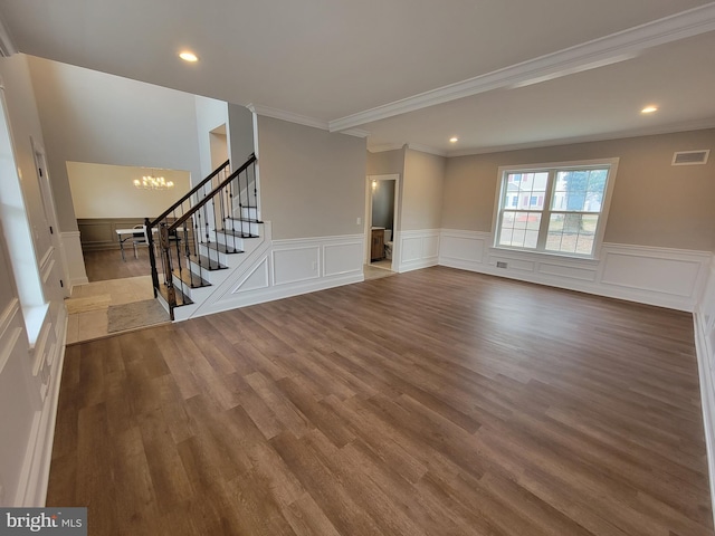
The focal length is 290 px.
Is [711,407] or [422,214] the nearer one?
[711,407]

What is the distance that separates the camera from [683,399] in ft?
7.52

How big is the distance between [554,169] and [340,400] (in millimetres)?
5646

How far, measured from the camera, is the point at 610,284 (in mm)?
4953

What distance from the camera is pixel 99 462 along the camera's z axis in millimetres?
1614

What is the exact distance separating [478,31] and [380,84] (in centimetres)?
113

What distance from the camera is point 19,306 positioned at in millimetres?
1646

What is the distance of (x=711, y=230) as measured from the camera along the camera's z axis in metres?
4.07

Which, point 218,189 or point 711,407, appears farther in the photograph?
point 218,189

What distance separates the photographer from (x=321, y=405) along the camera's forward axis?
2.12 m

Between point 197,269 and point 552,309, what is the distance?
17.2ft

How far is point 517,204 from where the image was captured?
232 inches

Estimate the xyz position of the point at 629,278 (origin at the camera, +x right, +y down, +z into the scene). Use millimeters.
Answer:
(4460, 174, 4766)

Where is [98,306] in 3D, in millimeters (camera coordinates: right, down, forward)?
(-3479, 519, 3910)

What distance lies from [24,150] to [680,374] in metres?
6.62

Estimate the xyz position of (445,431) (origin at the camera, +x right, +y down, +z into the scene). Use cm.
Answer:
(58, 107, 191)

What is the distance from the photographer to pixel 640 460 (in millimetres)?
1720

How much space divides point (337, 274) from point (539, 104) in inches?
144

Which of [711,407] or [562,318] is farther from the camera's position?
[562,318]

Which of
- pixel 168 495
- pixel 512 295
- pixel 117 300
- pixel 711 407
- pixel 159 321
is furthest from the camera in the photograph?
pixel 512 295

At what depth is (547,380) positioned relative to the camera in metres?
2.50

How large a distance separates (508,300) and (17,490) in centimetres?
510

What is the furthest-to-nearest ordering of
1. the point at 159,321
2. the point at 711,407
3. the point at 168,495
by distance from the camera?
the point at 159,321 > the point at 711,407 > the point at 168,495
